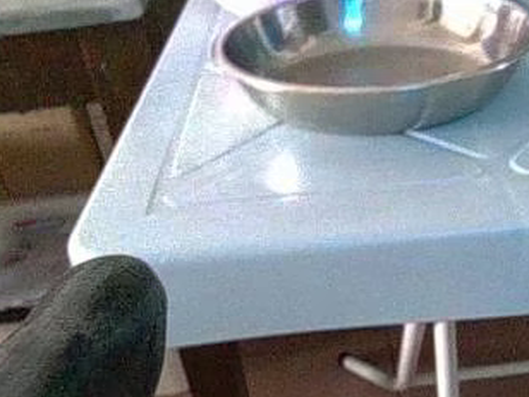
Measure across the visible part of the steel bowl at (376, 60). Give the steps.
True span ≈ 13.6 cm
Endpoints: (215, 60), (519, 60)
Apparent span = 519 − 215 = 304 px
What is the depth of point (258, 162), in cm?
29.6
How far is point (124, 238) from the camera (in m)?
0.25
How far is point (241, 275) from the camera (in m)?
0.25
